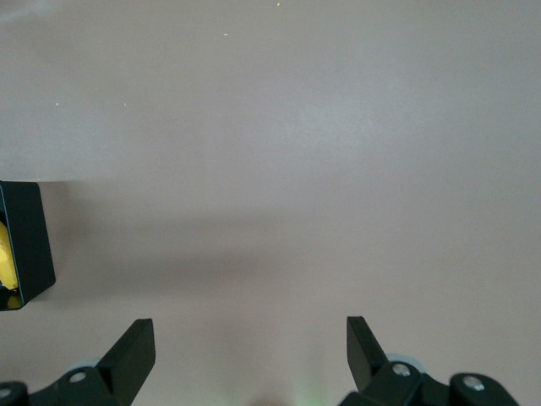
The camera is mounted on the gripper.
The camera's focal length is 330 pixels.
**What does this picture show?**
It shows a mostly bare, pale grey surface with a dark box holding something yellow at the left edge and two black gripper fingers at the bottom.

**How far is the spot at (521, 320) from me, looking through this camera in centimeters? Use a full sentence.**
From where the picture was taken, the spot at (521, 320) is about 67.2 cm away.

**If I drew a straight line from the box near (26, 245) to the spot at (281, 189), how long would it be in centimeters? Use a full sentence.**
Going straight from the box near (26, 245) to the spot at (281, 189) covers 49.5 cm.

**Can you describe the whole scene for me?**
A smooth, pale grey surface fills most of the view, with soft shadows and reflections across it. At the left edge, partly cut off, is a dark open box with something yellow inside. Two black gripper fingers with visible screws reach in from the bottom.

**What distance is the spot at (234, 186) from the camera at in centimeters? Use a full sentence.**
The picture puts the spot at (234, 186) at a depth of 66.1 cm.

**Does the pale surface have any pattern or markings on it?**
It is mostly plain, with a few tiny white specks near the top and some soft shadows and glare.

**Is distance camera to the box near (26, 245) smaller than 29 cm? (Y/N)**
N

